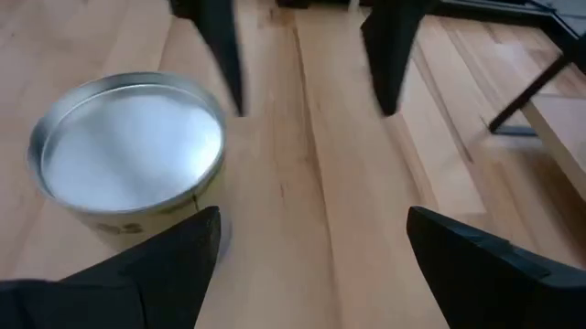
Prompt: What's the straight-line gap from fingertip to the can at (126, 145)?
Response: Around 7.3 cm to the can at (126, 145).

